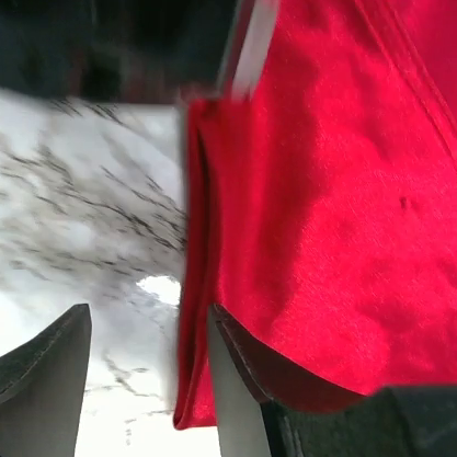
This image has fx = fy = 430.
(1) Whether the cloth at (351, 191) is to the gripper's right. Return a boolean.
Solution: True
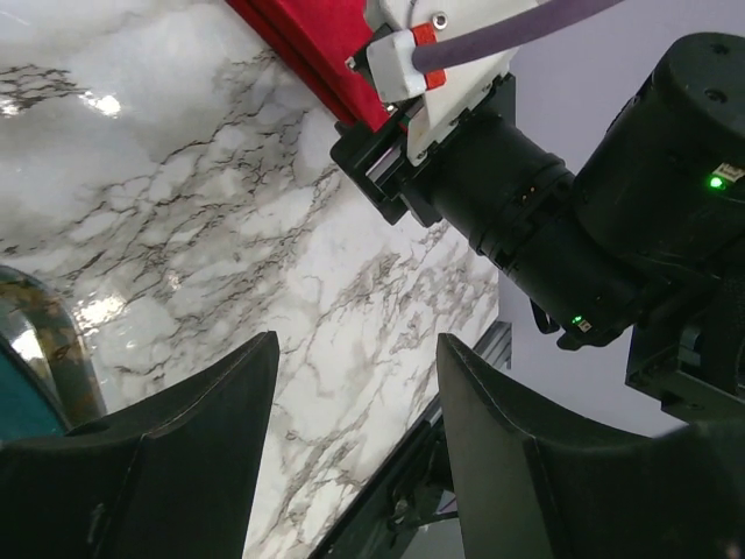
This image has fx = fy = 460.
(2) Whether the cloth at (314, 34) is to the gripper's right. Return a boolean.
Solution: False
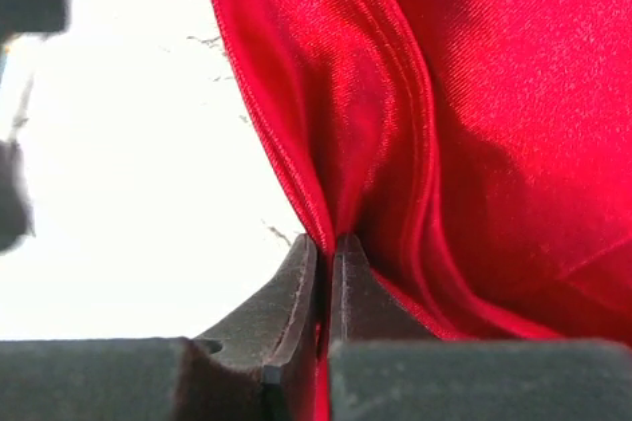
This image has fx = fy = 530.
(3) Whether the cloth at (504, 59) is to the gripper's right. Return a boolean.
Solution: True
